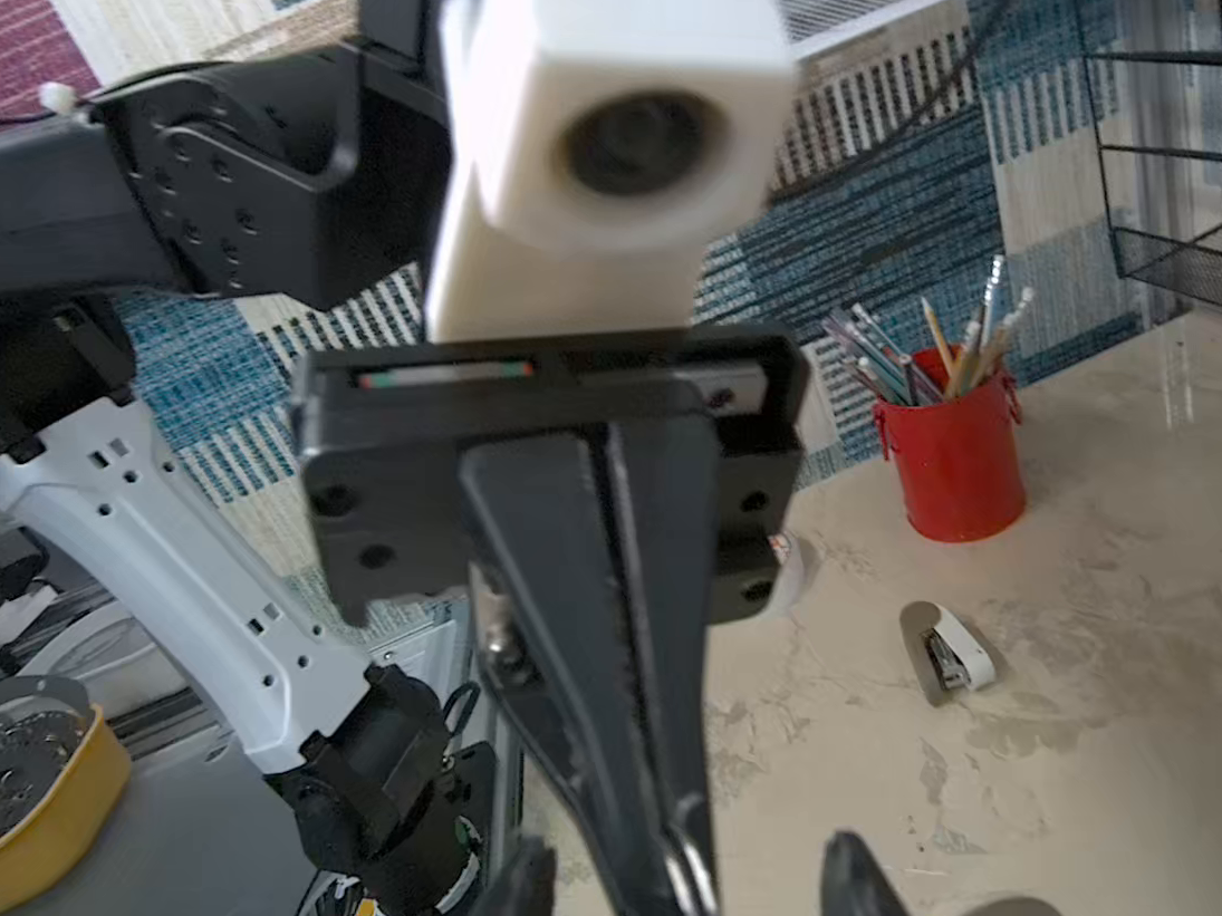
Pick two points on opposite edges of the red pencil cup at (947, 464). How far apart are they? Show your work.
True span ≈ 8.5 cm
Opposite edges: (900, 478), (1015, 446)
Apparent span = √((1015 - 900)² + (478 - 446)²) = 119 px
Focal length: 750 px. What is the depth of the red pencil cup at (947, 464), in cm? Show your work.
Distance from the camera = focal length · true span / apparent span = 750 · 8.5 / 119 = 53.6 cm
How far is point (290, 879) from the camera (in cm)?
54.2
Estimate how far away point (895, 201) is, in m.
0.71
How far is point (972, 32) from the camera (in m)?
0.67
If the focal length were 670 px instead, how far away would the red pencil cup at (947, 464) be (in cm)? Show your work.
Distance from the camera = focal length · true span / apparent span = 670 · 8.5 / 119 = 47.9 cm
